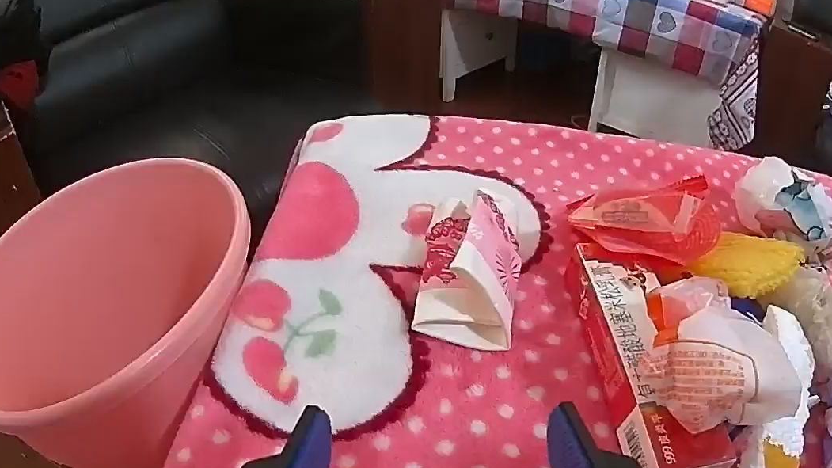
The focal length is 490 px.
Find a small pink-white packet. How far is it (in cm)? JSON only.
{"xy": [465, 299], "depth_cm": 23.1}
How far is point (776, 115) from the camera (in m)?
0.89
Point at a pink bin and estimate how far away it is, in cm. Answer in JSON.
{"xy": [87, 324], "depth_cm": 33.0}
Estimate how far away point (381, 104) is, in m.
0.80
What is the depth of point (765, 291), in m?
0.21
